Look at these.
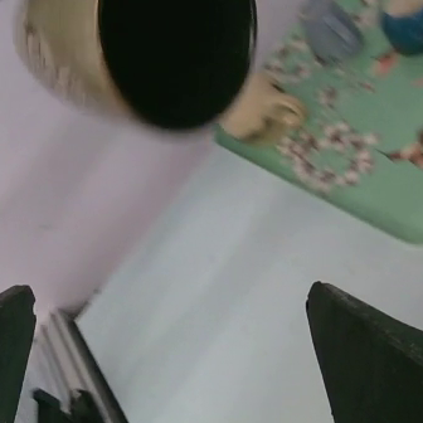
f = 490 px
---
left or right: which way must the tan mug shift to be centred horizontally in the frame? right
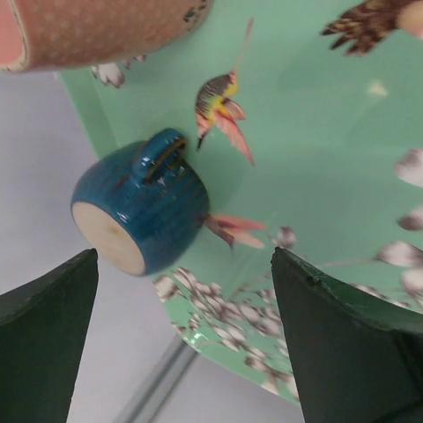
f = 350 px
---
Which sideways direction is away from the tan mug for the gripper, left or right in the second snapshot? right
